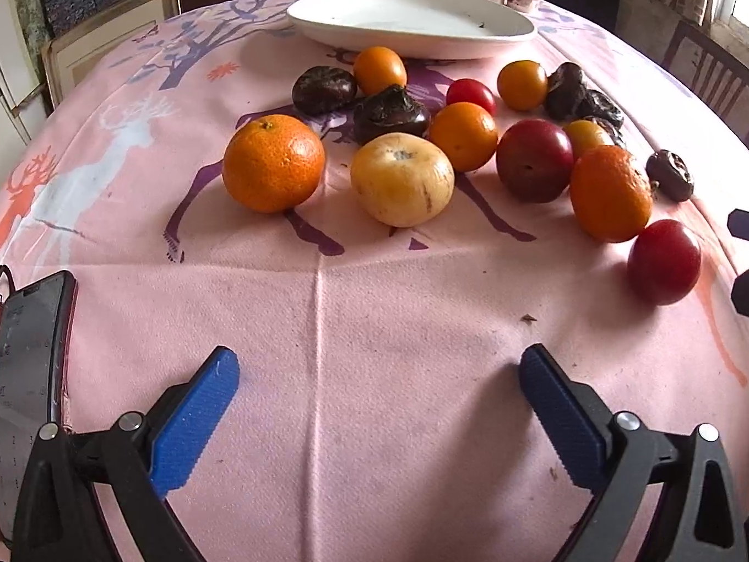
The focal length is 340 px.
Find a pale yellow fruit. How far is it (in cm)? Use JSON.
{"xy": [402, 180], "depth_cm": 12.4}
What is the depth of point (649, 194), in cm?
11.0
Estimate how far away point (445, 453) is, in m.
0.090
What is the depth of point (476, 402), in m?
0.100
